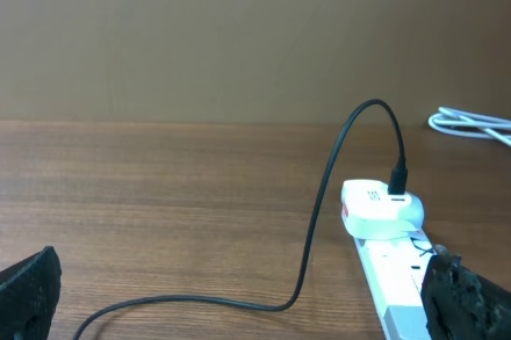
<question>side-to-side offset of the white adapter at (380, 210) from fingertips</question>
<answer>0.123 m right</answer>
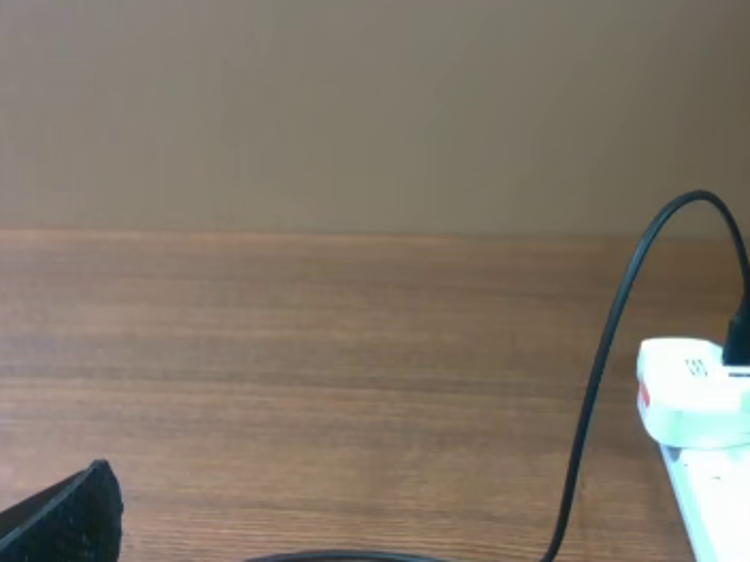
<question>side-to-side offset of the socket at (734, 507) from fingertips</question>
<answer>0.125 m right</answer>
